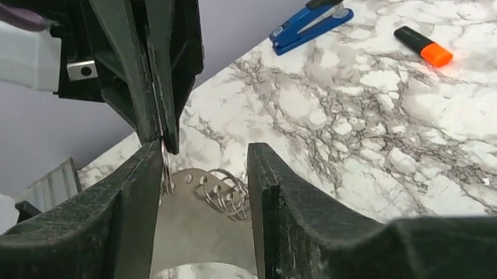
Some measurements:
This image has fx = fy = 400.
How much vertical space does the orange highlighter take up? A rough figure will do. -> 18 millimeters
